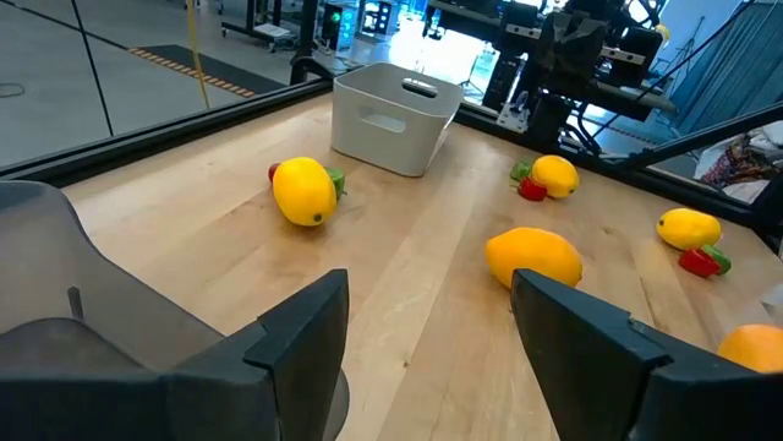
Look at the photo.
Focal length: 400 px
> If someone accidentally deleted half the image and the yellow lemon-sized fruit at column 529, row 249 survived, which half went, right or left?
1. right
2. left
2
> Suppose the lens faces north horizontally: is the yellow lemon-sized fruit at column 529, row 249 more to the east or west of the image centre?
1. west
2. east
2
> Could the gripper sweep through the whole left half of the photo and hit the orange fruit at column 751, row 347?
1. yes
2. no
2
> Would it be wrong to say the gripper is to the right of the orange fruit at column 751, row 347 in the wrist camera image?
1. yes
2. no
1
